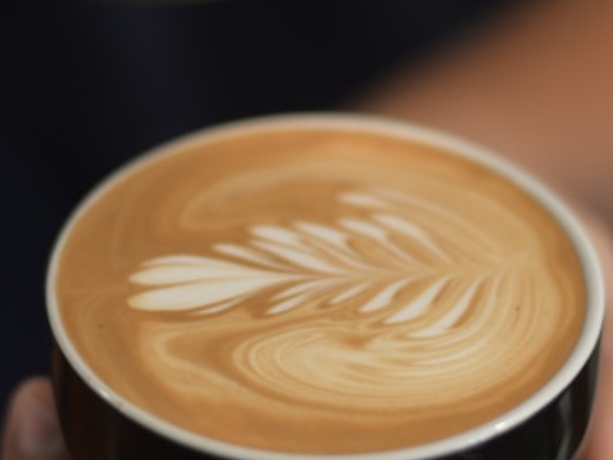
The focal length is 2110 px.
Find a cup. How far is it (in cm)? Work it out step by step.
Location: (324, 365)
Opposite edges: (55, 350), (593, 376)
Span in the image = √((593 - 55)² + (376 - 350)²) = 539 px
True span ≈ 10.6 cm
Distance from the camera = focal length × true span / span in the image = 2110 × 10.6 / 539 = 41.5 cm
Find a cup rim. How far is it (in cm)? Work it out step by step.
Location: (348, 459)
Opposite edges: (51, 313), (600, 290)
Span in the image = √((600 - 51)² + (313 - 290)²) = 549 px
True span ≈ 10.4 cm
Distance from the camera = focal length × true span / span in the image = 2110 × 10.4 / 549 = 40.0 cm
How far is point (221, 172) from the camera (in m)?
0.47
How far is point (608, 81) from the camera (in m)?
0.58
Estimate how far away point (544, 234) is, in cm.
45.1
